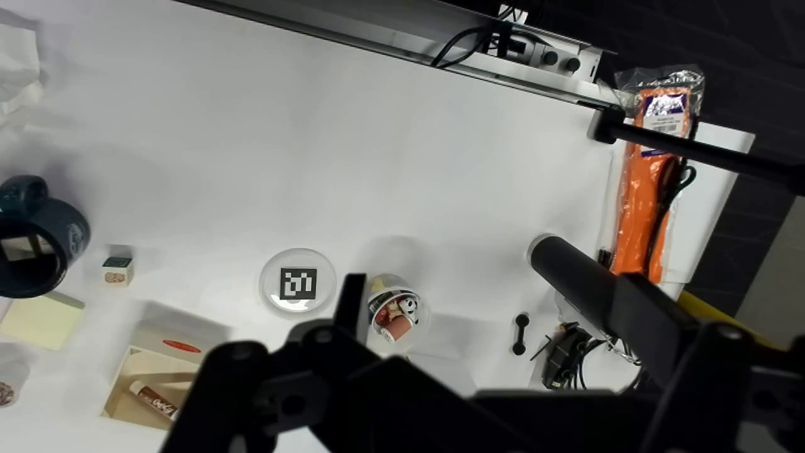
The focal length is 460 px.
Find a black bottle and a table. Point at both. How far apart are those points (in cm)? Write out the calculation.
Black bottle: at (570, 277), depth ≈ 69.2 cm
Table: at (315, 145), depth ≈ 65.4 cm
Difference in the image plane ≈ 42.0 cm
Depth difference = 69.2 − 65.4 = 3.8 cm
Distance = √(difference in the image plane² + depth difference²) = √(42.0² + 3.8²) = 42.2 cm
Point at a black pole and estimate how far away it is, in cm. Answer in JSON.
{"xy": [680, 148], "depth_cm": 60.8}
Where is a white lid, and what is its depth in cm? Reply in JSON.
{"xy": [298, 282], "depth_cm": 72.4}
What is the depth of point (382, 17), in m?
0.725
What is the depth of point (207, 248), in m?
0.671
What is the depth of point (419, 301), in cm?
71.8
